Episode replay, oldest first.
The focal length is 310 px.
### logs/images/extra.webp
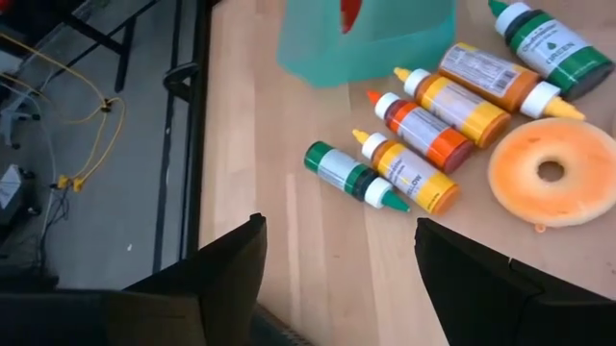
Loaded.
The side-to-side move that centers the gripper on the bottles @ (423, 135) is 91 mm to the right.
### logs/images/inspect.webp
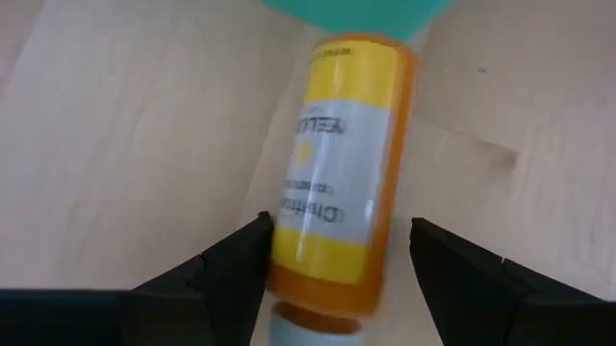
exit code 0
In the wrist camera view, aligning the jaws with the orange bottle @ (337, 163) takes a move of 3 mm to the left and 30 mm up.
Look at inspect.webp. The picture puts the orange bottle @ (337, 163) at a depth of 82 mm.
